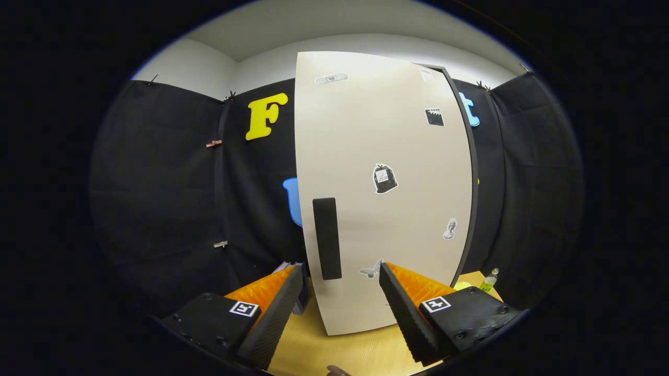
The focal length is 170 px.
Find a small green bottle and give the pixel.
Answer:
(489, 281)

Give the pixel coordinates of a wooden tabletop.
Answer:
[334,350]

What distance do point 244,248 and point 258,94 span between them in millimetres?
1145

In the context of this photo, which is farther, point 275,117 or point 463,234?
point 275,117

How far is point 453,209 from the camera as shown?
296 millimetres

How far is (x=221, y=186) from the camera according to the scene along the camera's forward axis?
858mm

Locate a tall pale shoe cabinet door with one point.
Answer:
(381,172)

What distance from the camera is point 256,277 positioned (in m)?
0.95

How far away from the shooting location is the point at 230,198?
0.88 metres

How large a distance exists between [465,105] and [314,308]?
1524 mm

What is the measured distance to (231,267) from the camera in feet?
2.94

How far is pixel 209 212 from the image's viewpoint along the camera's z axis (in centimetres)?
81.5

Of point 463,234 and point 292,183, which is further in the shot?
point 292,183

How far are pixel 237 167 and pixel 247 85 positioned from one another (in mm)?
761

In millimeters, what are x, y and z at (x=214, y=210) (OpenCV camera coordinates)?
(-762, 108, 850)

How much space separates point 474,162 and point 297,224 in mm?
826

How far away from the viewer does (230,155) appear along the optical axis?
0.86 meters

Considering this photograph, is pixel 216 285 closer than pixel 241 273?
Yes

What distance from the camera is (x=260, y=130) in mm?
851

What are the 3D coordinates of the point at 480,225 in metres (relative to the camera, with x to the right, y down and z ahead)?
(0.913, 0.225, 0.808)
